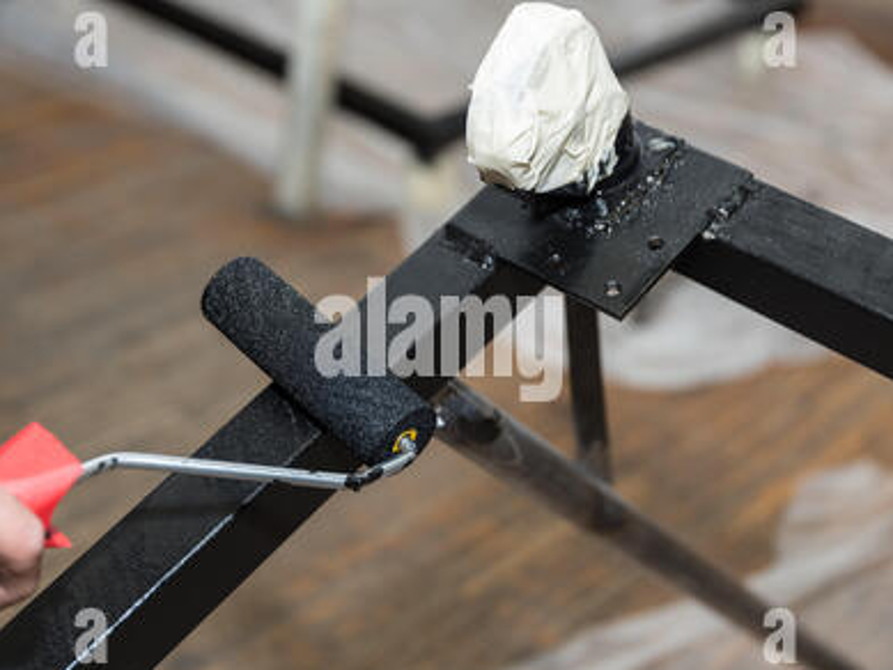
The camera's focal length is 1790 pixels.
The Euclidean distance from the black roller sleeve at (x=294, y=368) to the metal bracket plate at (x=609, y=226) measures 15cm.
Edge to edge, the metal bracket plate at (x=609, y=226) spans 8cm.
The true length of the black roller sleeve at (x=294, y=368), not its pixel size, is 11cm.
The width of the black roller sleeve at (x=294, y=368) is 3cm.
